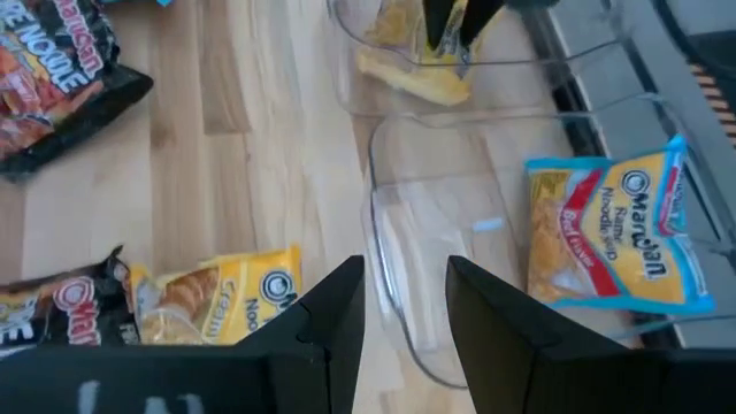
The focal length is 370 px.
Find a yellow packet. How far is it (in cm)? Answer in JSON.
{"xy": [208, 305], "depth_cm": 24.1}
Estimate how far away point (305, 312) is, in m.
0.07
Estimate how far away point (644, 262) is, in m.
0.27
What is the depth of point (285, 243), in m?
0.31
